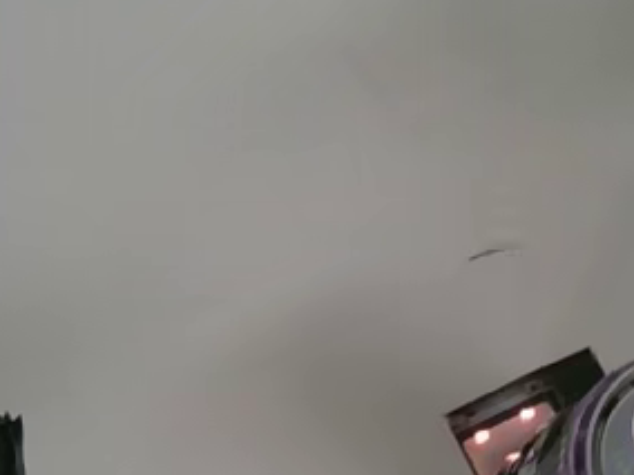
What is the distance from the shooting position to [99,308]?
0.379 m

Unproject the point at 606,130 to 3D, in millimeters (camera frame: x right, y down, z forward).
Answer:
(133, -49, 399)

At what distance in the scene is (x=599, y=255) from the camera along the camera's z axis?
37.8 cm

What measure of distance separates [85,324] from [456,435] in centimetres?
16.3

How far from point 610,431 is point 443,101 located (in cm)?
22.6

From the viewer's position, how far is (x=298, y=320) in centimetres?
37.4

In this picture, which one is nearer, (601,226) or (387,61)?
(601,226)

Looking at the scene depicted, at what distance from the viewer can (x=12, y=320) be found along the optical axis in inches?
14.93

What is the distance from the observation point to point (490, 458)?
34.9 cm

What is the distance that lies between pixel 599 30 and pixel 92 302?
265 millimetres

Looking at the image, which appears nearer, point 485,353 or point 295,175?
point 485,353

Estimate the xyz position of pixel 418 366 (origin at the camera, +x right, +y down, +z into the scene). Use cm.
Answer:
(4.3, 5.5, 36.4)

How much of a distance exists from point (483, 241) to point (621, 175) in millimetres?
72

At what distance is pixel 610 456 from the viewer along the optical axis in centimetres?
20.9

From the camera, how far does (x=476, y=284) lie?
0.376 meters

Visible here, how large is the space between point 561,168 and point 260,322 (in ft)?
0.499

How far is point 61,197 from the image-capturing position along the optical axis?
0.398 metres

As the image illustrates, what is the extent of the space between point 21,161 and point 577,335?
25.6 cm

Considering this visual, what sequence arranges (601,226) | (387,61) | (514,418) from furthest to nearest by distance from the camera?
(387,61) > (601,226) > (514,418)

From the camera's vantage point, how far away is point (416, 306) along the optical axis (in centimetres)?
37.4

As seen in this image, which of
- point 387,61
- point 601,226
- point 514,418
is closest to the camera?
point 514,418

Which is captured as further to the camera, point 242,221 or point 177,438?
point 242,221

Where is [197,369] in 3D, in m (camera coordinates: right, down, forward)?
(-0.050, 0.056, 0.368)
